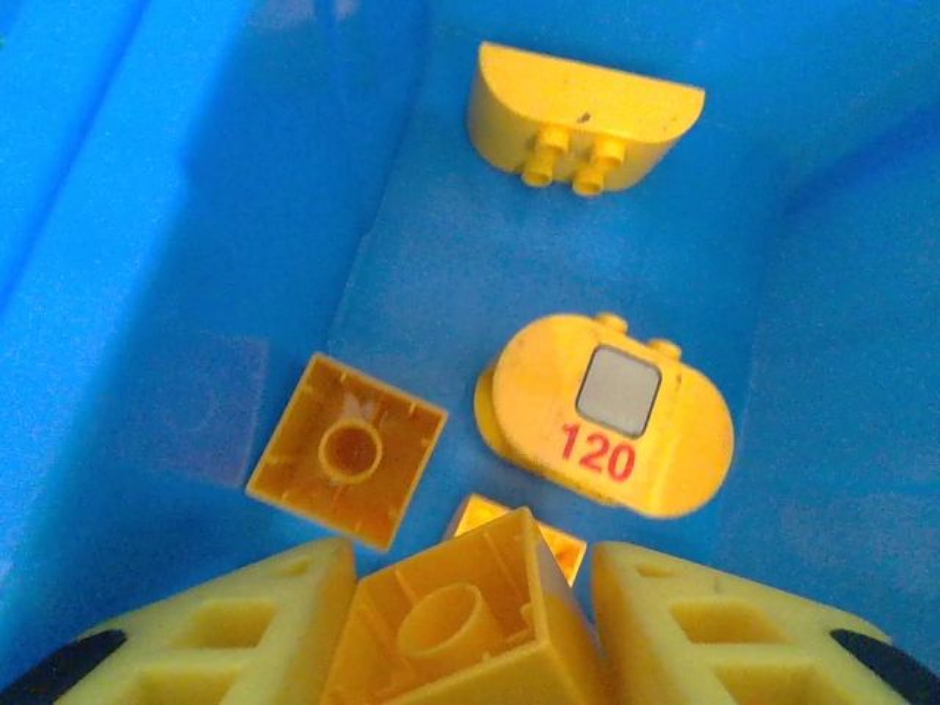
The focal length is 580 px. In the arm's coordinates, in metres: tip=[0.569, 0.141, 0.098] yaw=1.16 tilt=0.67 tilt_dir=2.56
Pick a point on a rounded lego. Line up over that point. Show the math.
Rounded lego: at (610, 417)
Where the gripper would land: (478, 570)
Error right in the picture ≈ 0.037 m
Error up in the picture ≈ 0.028 m
Picture right, in the arm's axes = (cos(yaw), sin(yaw)) = (cos(1.16), sin(1.16)) = (0.399, 0.917)
Picture up, in the arm's axes = (-sin(yaw), cos(yaw)) = (-0.917, 0.399)
Move = error right × picture right + error up × picture up = 0.037 × (0.399, 0.917) + 0.028 × (-0.917, 0.399) = (-0.011, 0.045) m
New position = tip + move = (0.569, 0.141) + (-0.011, 0.045) = (0.558, 0.186) m
Length of the move = √((-0.011)² + 0.045²) = 0.046 m
Lined up before the move (within 0.02 m)? 0.046 ≥ 0.02, so no
